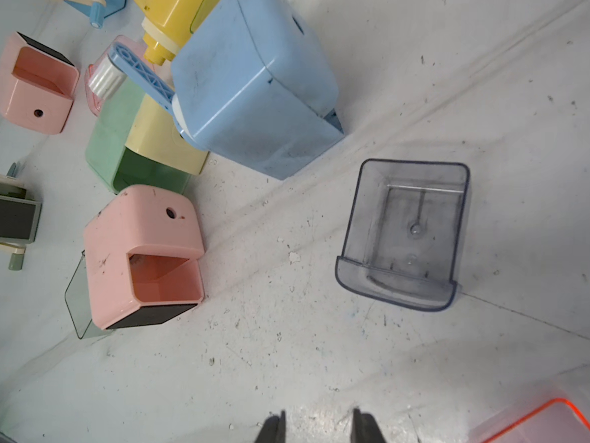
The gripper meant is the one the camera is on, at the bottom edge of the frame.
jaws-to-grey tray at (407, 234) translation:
0.046 m to the right, then 0.010 m up, then 0.100 m forward.
